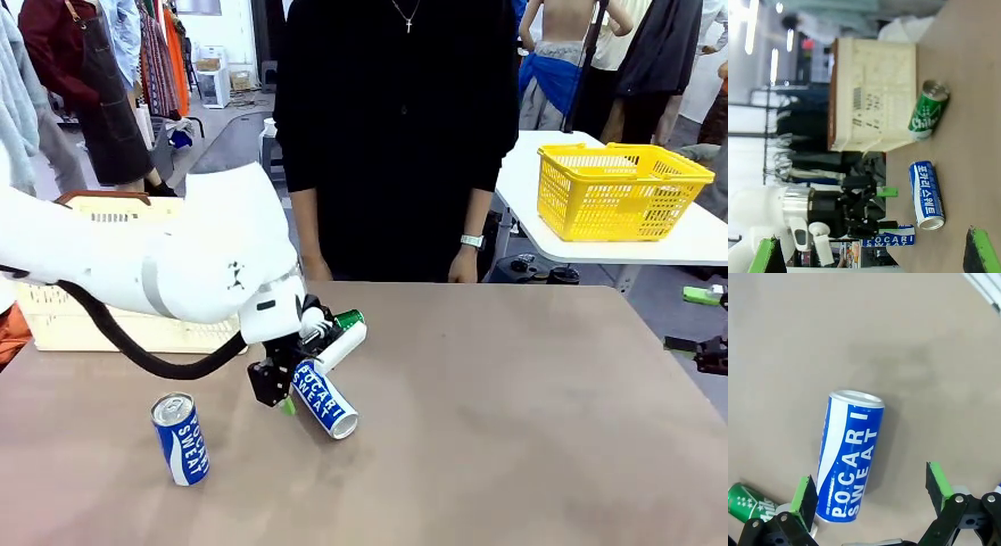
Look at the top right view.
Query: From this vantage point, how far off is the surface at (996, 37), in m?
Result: 0.440 m
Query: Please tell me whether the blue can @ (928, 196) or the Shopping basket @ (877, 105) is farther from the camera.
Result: the Shopping basket
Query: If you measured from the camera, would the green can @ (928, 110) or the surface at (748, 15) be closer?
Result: the green can @ (928, 110)
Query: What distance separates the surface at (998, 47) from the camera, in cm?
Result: 43.6 cm
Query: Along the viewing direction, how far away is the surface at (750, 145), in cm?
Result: 234.1 cm
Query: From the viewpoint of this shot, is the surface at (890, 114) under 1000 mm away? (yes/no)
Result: yes
